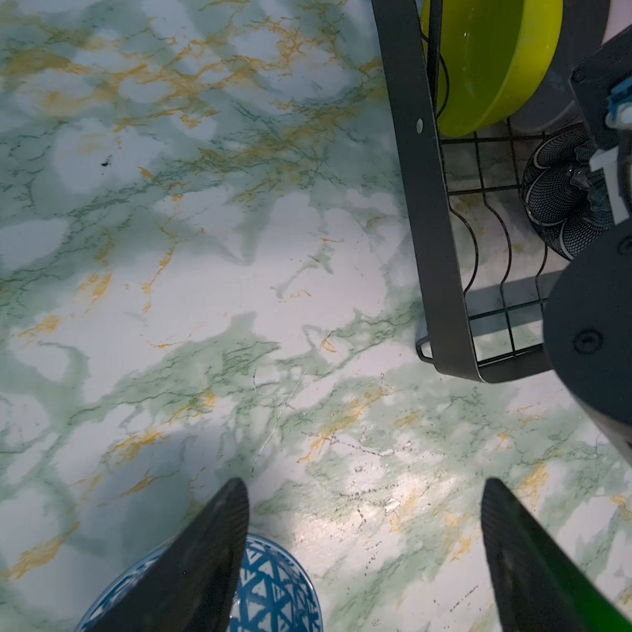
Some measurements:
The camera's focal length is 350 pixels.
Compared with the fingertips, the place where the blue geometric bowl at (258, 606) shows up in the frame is lower.
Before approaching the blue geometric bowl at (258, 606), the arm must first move 5.3 cm to the left and 13.6 cm down.
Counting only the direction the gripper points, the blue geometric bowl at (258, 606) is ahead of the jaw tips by 3.7 cm.
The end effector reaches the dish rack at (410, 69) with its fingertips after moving 3.3 cm to the right, 10.8 cm up and 20.2 cm forward.
